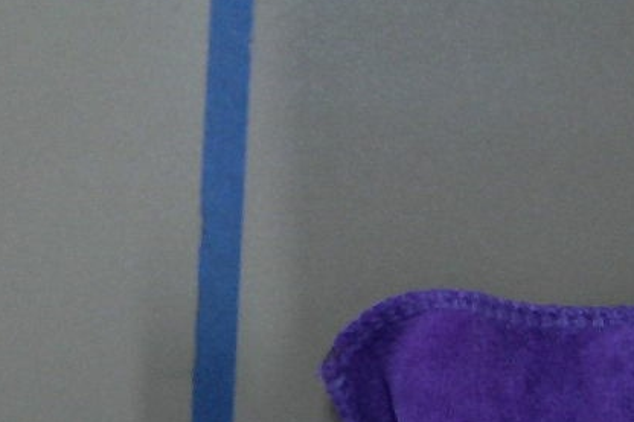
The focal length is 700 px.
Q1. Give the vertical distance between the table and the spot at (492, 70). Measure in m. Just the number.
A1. 0.000

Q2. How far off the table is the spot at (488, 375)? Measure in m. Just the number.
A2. 0.015

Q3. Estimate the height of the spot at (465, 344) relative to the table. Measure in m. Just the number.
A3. 0.015

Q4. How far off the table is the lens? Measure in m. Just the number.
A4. 0.171

